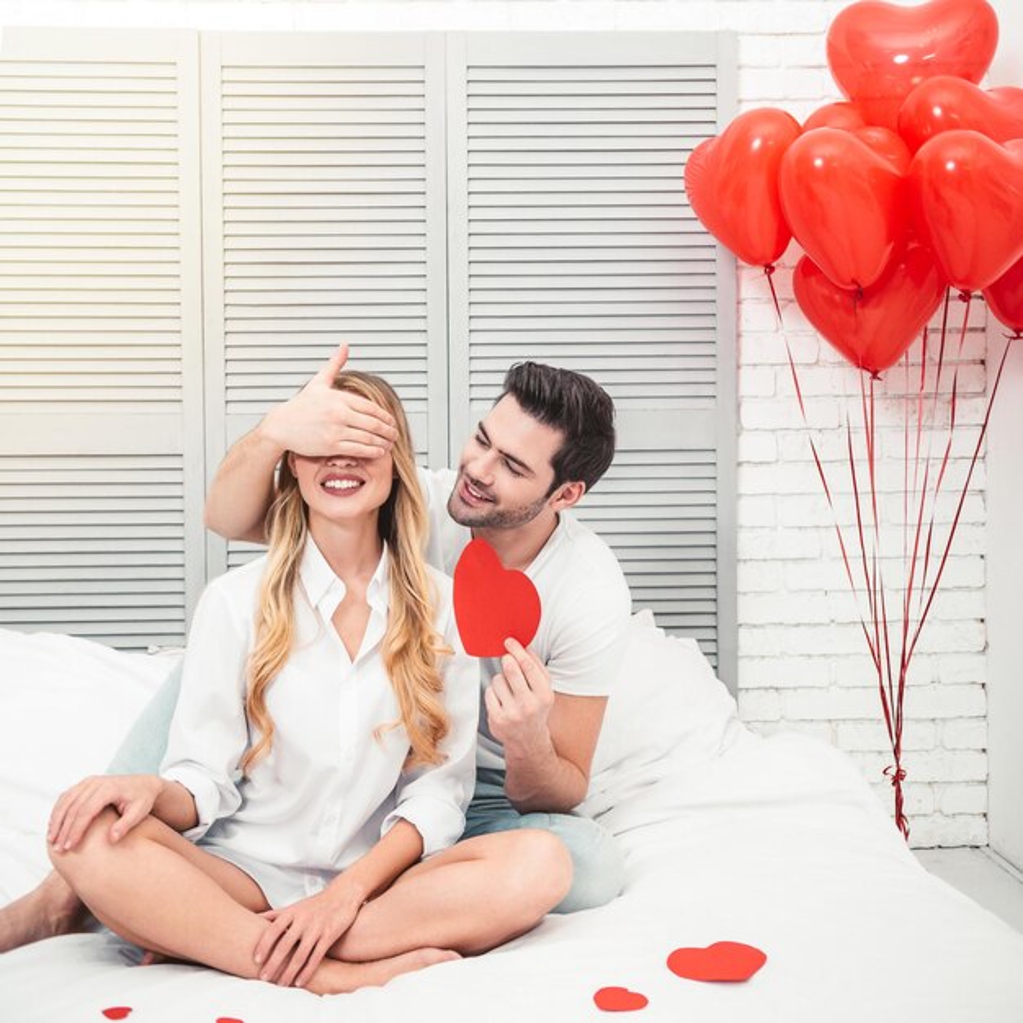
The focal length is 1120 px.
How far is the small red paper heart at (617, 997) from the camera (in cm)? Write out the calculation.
Opposite edges: (593, 999), (647, 999)
Actual span: about 5.9 cm
Span in pixels = 647 - 593 = 54 px
Distance from the camera = focal length * actual span / span in pixels = 1120 * 5.9 / 54 = 122.4 cm
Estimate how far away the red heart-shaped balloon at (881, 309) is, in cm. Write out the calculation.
Opposite edges: (793, 292), (944, 292)
Actual span: about 31.9 cm
Span in pixels = 944 - 793 = 151 px
Distance from the camera = focal length * actual span / span in pixels = 1120 * 31.9 / 151 = 236.6 cm
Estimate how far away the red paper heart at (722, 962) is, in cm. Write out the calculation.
Opposite edges: (666, 962), (766, 962)
Actual span: about 11.6 cm
Span in pixels = 766 - 666 = 100 px
Distance from the camera = focal length * actual span / span in pixels = 1120 * 11.6 / 100 = 129.9 cm
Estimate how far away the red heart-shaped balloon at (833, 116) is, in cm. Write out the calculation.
Opposite edges: (803, 123), (865, 122)
Actual span: about 13.1 cm
Span in pixels = sqrt((865 - 803)^2 + (123 - 122)^2) = 62 px
Distance from the camera = focal length * actual span / span in pixels = 1120 * 13.1 / 62 = 236.6 cm
